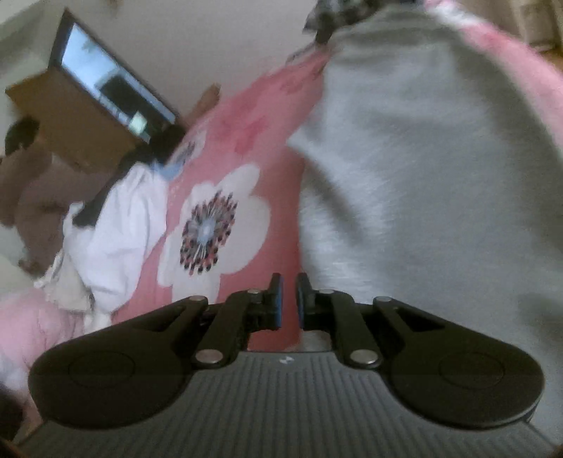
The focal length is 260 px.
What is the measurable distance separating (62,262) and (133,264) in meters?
0.245

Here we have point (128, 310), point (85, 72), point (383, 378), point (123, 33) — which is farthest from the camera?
point (85, 72)

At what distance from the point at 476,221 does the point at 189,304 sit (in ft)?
0.502

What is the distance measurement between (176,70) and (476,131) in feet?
6.280

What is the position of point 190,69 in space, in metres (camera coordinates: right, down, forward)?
(-0.635, -1.026, 1.503)

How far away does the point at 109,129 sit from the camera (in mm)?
1847

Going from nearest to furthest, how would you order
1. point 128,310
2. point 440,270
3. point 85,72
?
point 440,270 → point 128,310 → point 85,72

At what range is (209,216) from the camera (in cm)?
35.7

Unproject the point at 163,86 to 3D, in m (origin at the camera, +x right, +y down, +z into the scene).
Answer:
(-0.914, -1.011, 1.655)

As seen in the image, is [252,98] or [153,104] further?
[153,104]

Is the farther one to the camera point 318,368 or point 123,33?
point 123,33

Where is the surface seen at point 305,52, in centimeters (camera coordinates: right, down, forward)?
(5.2, -40.9, 54.8)

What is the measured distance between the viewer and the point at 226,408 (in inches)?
1.64

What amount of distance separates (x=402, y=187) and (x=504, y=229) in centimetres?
7.7

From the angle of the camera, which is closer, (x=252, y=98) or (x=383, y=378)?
(x=383, y=378)

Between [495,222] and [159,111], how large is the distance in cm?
226.9

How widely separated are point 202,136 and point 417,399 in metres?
0.734

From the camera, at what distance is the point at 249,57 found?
1375 mm

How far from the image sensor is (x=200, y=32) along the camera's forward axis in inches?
49.32

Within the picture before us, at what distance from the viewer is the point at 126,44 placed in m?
1.345

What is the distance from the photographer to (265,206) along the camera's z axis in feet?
0.912

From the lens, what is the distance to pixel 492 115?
140 millimetres

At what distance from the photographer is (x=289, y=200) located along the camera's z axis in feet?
0.839
